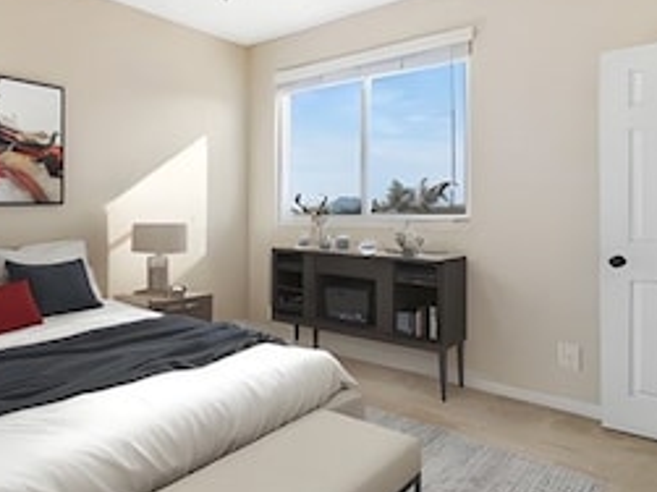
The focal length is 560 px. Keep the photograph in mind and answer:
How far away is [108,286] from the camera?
3.86 meters

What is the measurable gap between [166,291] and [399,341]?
5.34 ft

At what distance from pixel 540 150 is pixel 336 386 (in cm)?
218

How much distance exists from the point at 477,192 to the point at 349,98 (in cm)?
128

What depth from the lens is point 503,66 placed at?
4176mm

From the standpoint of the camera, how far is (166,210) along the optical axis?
4397 millimetres

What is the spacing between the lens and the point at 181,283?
452 cm

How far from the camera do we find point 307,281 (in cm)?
453

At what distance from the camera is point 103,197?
3817 millimetres

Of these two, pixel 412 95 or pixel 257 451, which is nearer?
pixel 257 451

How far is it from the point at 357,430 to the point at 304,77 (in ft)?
11.2

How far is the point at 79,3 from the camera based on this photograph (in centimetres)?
353

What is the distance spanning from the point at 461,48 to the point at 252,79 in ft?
6.02

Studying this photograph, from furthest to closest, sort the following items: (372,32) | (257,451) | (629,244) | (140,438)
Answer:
1. (372,32)
2. (629,244)
3. (257,451)
4. (140,438)

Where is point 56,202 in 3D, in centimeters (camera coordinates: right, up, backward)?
(-186, 30, -341)

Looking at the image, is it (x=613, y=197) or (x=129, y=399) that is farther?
(x=613, y=197)

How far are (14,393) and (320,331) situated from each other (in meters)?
3.29

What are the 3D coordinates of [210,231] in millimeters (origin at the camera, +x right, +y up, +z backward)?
(-1107, 135, -4888)

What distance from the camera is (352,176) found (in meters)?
4.87

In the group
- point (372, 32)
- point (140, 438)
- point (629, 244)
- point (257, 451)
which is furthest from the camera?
point (372, 32)

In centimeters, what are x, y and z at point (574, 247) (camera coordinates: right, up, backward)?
(129, 2, -407)

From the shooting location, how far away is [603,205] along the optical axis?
3.84m

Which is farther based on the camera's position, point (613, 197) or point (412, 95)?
point (412, 95)
